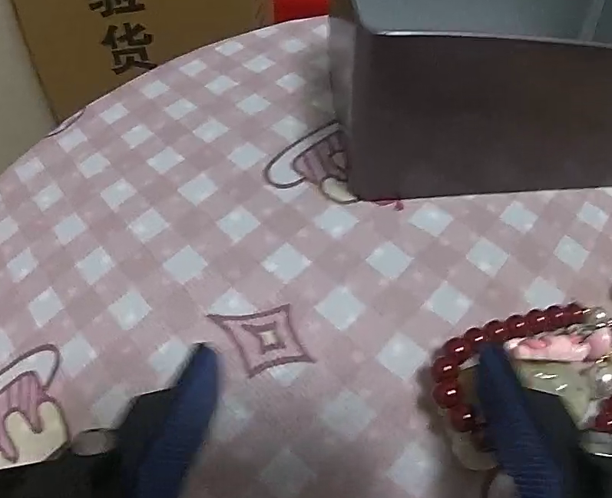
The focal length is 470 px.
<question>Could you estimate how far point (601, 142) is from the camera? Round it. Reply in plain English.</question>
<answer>The image puts point (601, 142) at a depth of 0.15 m.</answer>
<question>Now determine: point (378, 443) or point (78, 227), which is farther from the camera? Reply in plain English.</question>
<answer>Of the two, point (378, 443) and point (78, 227), the farther is point (78, 227).</answer>
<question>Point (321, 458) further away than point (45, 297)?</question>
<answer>nope</answer>
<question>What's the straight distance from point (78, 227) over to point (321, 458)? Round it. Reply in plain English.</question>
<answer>Measured point to point, point (78, 227) and point (321, 458) are 0.12 m apart.</answer>
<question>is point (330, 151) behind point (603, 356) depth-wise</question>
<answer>yep</answer>
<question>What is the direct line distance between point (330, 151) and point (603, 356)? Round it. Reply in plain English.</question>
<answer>A straight line from point (330, 151) to point (603, 356) would be 0.13 m long.</answer>
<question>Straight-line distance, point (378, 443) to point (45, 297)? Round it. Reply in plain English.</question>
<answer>The distance from point (378, 443) to point (45, 297) is 0.12 m.</answer>
